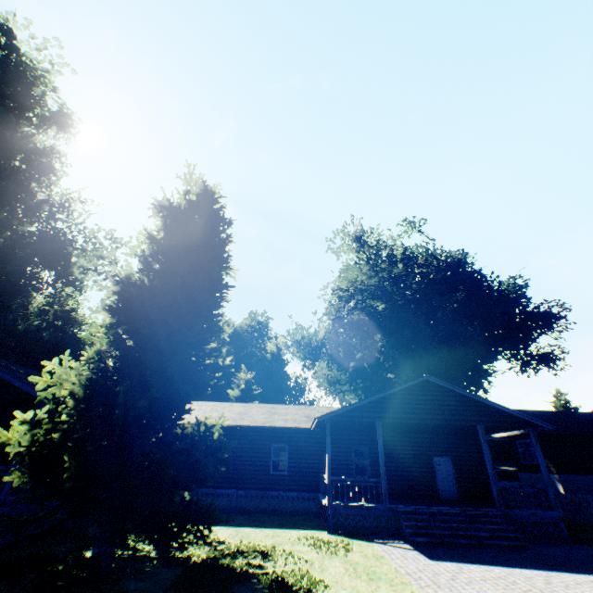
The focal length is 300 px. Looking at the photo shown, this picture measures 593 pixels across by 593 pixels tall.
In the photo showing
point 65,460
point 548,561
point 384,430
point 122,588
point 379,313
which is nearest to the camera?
point 122,588

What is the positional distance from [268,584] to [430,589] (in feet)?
12.7

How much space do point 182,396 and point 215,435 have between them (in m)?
2.65

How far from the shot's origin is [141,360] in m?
9.41

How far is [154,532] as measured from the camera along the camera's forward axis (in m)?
7.77

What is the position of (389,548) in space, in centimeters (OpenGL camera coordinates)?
(333, -900, -1061)

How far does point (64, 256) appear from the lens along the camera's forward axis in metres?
29.1

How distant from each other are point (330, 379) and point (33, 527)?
108 feet

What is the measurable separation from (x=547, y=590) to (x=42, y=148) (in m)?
47.1

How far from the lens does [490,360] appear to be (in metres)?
36.5

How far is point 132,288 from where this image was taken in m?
9.33

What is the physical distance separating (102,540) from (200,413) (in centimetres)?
1317

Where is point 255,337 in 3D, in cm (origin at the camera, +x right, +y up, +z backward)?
(-1099, -1099, -7900)

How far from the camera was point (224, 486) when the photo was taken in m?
17.5

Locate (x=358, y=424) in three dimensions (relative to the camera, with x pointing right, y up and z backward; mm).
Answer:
(3374, -7026, -16234)

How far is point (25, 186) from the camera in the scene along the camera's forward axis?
20.5 metres

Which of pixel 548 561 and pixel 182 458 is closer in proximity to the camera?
pixel 182 458

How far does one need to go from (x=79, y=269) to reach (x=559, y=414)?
5010 centimetres

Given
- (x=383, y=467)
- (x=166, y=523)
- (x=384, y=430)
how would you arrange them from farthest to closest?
(x=384, y=430)
(x=383, y=467)
(x=166, y=523)

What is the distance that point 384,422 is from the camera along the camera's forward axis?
1487 centimetres

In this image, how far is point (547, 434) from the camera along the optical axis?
27.5 m

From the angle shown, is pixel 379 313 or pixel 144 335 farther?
pixel 379 313

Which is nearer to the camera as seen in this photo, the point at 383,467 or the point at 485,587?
the point at 485,587
